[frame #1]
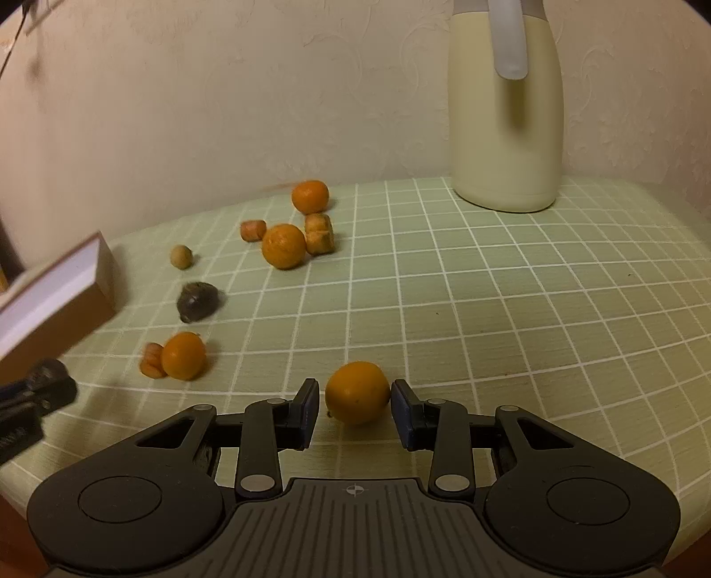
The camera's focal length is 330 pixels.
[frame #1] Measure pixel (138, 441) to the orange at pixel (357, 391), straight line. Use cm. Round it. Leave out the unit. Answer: 9
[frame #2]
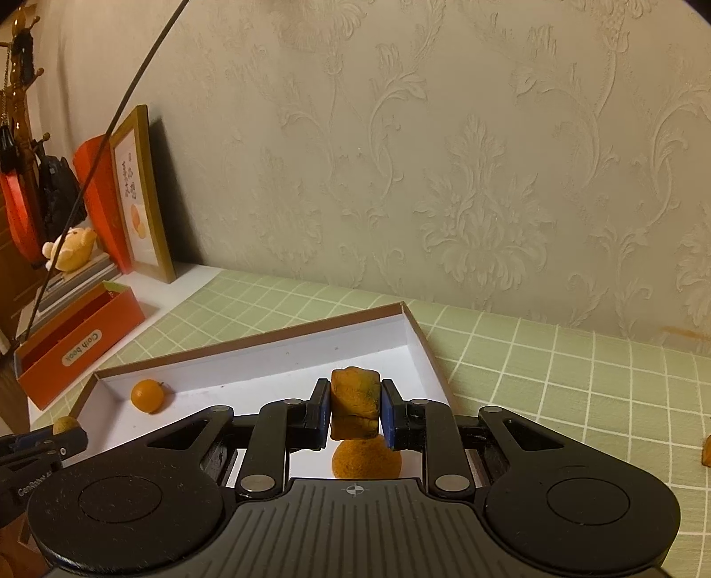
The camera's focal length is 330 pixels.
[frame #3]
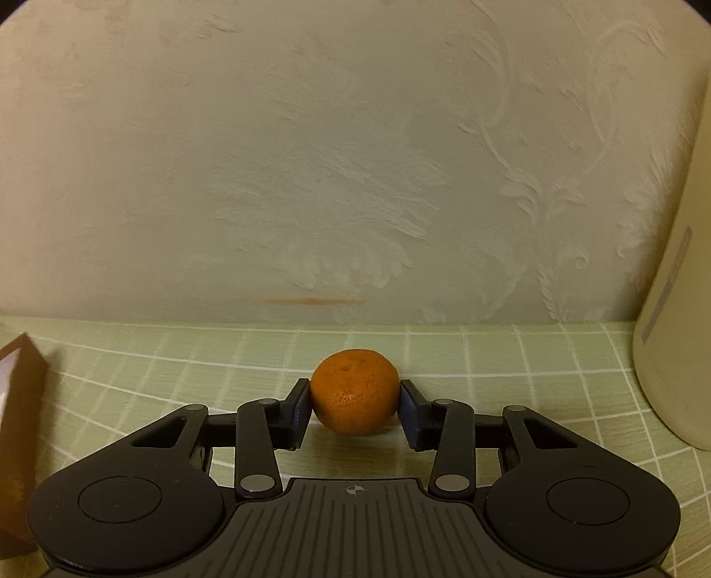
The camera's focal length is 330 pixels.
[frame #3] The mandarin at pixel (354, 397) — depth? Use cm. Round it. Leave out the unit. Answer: 12
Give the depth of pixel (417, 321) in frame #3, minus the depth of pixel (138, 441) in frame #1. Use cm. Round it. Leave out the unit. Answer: 17
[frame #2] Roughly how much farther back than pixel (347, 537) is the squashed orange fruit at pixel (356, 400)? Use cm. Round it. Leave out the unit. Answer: 8
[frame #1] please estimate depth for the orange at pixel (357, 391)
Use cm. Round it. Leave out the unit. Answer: 14
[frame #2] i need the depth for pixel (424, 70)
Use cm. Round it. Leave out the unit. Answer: 22
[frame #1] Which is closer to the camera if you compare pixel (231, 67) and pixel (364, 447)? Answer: pixel (364, 447)
